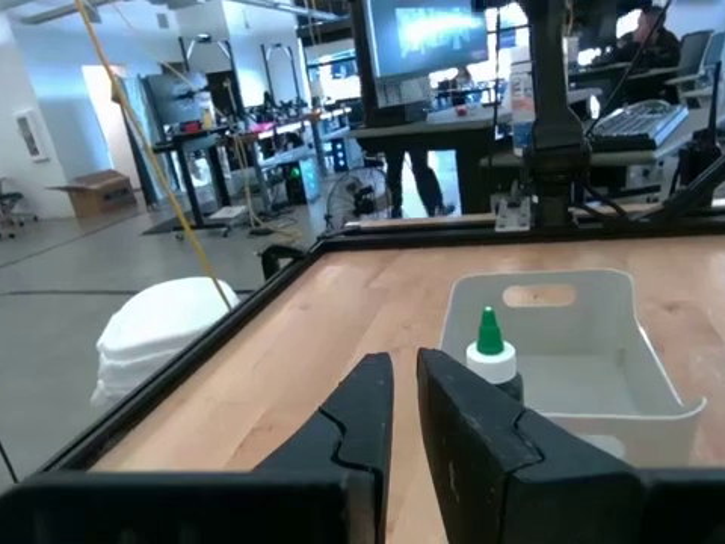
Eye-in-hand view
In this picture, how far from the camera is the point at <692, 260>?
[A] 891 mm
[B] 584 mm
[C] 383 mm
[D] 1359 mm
[B] 584 mm
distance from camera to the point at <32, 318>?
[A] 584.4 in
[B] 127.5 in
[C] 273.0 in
[B] 127.5 in
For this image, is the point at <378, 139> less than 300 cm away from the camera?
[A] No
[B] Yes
[B] Yes
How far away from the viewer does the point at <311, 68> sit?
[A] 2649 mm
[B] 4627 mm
[B] 4627 mm
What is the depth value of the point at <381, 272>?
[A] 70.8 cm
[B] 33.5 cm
[A] 70.8 cm
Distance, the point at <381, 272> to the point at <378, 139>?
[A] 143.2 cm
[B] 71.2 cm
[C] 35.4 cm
[B] 71.2 cm
